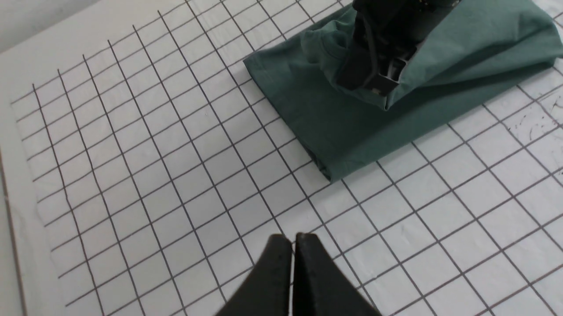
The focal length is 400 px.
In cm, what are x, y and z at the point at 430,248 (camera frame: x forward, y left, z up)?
(43.6, -16.0, -9.4)

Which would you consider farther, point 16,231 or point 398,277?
point 16,231

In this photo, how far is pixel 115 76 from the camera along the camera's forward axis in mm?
613

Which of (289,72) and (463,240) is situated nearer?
(463,240)

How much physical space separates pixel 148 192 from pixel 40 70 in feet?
1.022

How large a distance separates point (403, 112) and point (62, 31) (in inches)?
22.55

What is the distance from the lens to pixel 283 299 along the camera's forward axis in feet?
0.269

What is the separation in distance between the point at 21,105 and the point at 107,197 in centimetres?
23.9

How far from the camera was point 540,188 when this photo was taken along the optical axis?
43.7 cm

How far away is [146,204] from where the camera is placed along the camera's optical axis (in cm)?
52.6

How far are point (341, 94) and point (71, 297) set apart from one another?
42.9 centimetres

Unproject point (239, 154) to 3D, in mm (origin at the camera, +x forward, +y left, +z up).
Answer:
(522, 58, 12)

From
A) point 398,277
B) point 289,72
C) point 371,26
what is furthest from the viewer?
point 289,72

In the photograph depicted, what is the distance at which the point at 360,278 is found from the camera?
1.433 feet

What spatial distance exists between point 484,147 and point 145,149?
1.432ft

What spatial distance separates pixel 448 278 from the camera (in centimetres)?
42.2

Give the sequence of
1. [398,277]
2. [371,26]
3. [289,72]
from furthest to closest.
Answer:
[289,72] > [398,277] > [371,26]

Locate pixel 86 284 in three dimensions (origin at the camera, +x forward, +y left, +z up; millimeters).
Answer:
(505, 250, -154)

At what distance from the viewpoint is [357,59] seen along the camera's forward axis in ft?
1.185

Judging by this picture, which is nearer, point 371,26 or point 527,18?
point 371,26

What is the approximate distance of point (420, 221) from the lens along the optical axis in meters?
0.448

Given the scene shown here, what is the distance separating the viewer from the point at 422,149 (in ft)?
1.567

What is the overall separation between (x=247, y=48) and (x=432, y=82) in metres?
0.264
